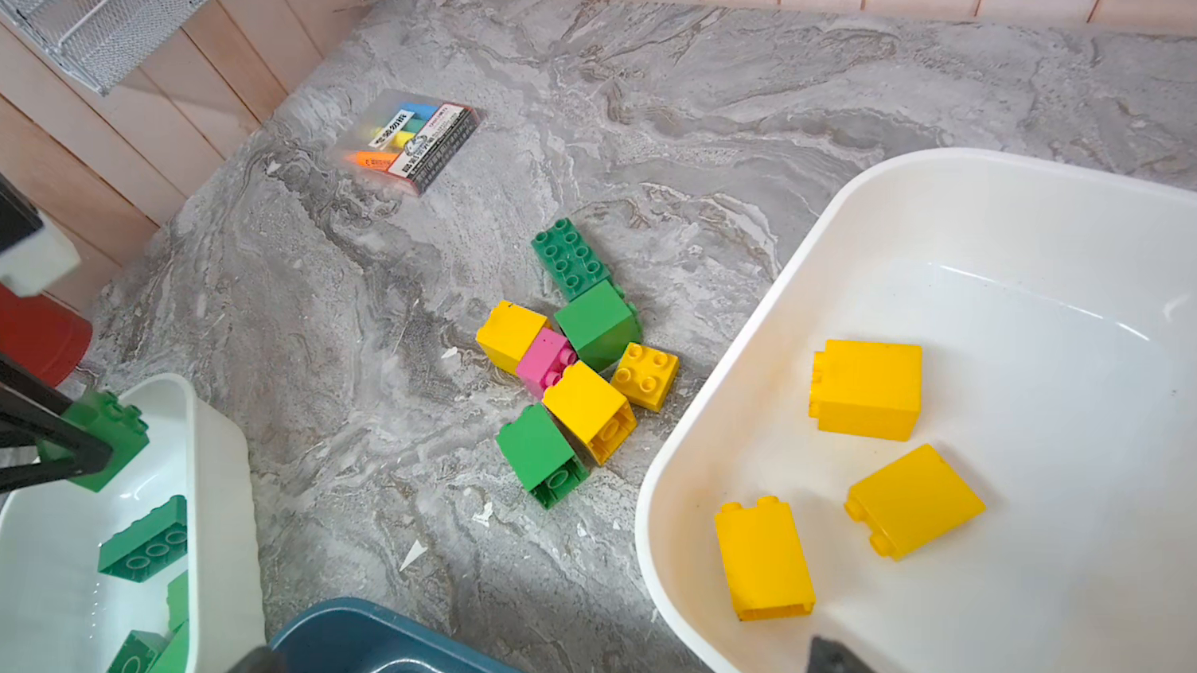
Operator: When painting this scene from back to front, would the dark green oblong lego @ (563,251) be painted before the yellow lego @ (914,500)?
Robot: yes
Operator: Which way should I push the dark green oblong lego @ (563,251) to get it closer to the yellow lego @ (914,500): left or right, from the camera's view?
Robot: right
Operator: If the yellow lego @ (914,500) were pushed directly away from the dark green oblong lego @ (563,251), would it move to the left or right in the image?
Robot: right
